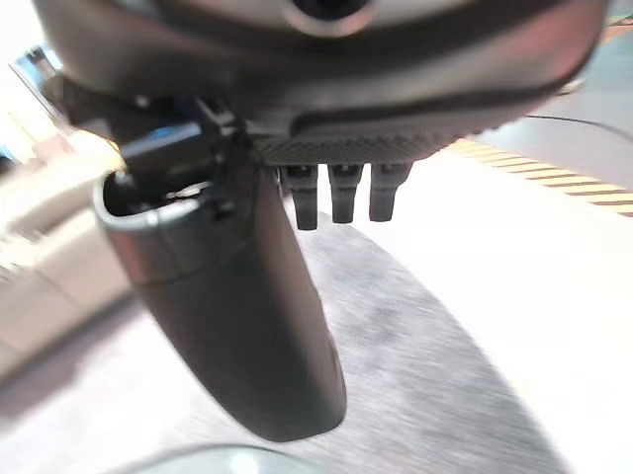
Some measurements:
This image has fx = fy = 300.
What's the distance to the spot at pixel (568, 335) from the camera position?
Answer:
Roughly 36.3 cm.
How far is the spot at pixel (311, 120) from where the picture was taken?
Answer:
Somewhere near 5.1 cm.
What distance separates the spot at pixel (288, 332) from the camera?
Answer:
Depth: 6.4 cm.
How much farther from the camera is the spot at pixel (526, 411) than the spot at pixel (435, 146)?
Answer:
Depth difference is 26.5 cm.
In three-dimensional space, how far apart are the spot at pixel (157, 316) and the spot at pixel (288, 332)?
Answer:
They're about 2.6 cm apart.
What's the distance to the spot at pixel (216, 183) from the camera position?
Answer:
It's roughly 5.1 cm from the lens.
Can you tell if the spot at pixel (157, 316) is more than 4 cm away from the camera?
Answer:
Yep.
